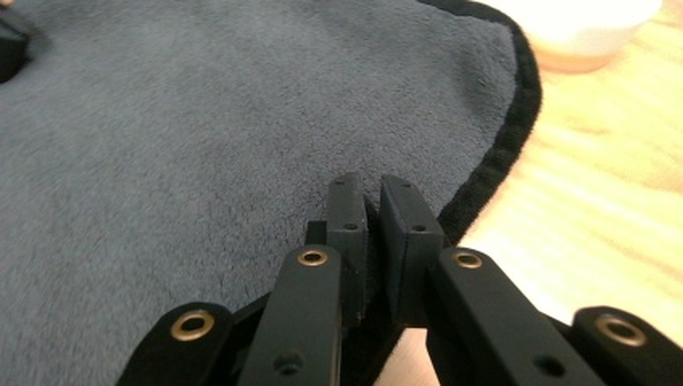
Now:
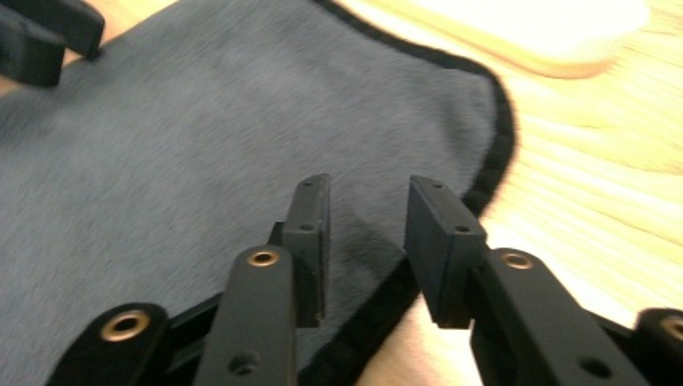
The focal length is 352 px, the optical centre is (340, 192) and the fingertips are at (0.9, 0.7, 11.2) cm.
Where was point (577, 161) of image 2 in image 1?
[572, 172]
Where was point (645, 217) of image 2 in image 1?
[640, 242]
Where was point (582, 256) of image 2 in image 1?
[572, 286]
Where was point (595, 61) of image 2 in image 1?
[598, 55]
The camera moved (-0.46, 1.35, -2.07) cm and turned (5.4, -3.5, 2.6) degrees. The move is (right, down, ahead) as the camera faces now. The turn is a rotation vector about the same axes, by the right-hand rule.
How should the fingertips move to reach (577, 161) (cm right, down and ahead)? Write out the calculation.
In image 1: (572, 172)
Lens distortion: small
Corrected for the turn = (572, 172) rotated by (-5.4, 3.5, -2.6) degrees = (603, 194)
Shift in y = 194 - 161 = 33 px
Pixels from centre = 194 - 192 = 2 px
Depth = (focal length * move down - pixels from centre * move ahead) / shift = (352 * 1.35 - 2 * (-2.07)) / 33 = (475.2 - (-4.14)) / 33 = 479.34 / 33 = 14.5 cm
Right of the camera = (x - centre x) * depth / focal length = (577 - 340) * 14.5 / 352 = 9.8 cm
Down from the camera = (y - centre y) * depth / focal length = (161 - 192) * 14.5 / 352 = -1.3 cm
Offset = (right, down, depth) - fingertips = (9.8, -1.3, 14.5) - (0.9, 0.7, 11.2) = (8.9, -2.0, 3.3) cm
Is that point where the fingertips would close? no
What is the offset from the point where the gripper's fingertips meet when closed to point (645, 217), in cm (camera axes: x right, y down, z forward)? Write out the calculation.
In image 1: (640, 242)
Lens distortion: small
Corrected for the turn = (640, 242) rotated by (-5.4, 3.5, -2.6) degrees = (688, 265)
Shift in y = 265 - 217 = 48 px
Pixels from centre = 265 - 192 = 73 px
Depth = (focal length * move down - pixels from centre * move ahead) / shift = (352 * 1.35 - 73 * (-2.07)) / 48 = (475.2 - (-151.11)) / 48 = 626.31 / 48 = 13.0 cm
Right of the camera = (x - centre x) * depth / focal length = (645 - 340) * 13.0 / 352 = 11.3 cm
Down from the camera = (y - centre y) * depth / focal length = (217 - 192) * 13.0 / 352 = 0.9 cm
Offset = (right, down, depth) - fingertips = (11.3, 0.9, 13.0) - (0.9, 0.7, 11.2) = (10.4, 0.2, 1.8) cm
Is that point where the fingertips would close? no
